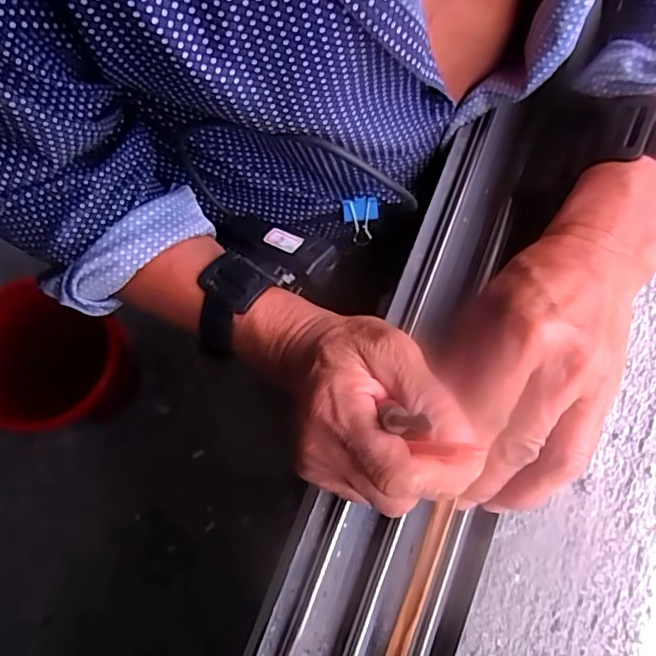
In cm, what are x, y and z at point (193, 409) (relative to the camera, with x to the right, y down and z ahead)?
(-34.2, 21.0, 137.0)

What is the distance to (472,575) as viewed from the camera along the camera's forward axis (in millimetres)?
300

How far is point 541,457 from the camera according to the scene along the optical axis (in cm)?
25.9

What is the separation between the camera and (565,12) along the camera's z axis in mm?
277

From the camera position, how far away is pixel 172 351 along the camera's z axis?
139.8cm

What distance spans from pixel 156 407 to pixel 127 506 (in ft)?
0.804

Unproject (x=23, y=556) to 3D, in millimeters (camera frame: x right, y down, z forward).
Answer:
(-710, 534, 1234)

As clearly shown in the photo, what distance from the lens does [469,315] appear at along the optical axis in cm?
29.2

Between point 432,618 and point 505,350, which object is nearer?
point 505,350

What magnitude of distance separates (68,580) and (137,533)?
185 millimetres

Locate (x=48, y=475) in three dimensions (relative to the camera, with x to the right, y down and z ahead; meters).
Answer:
(-0.665, 0.352, 1.267)

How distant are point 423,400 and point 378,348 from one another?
3.4cm

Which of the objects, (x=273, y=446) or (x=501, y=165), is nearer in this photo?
(x=501, y=165)

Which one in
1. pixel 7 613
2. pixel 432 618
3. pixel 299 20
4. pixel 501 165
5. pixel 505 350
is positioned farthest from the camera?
pixel 7 613

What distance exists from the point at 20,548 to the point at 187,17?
4.503ft

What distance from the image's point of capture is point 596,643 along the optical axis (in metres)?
0.312

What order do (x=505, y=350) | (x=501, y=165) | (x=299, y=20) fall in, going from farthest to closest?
(x=501, y=165) > (x=505, y=350) > (x=299, y=20)

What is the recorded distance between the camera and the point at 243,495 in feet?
4.282

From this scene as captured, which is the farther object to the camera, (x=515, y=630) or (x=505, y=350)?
(x=515, y=630)

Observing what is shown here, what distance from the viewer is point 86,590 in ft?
3.998

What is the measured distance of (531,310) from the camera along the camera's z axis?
0.813 ft

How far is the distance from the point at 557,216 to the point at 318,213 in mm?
170

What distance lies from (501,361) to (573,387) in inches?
1.35
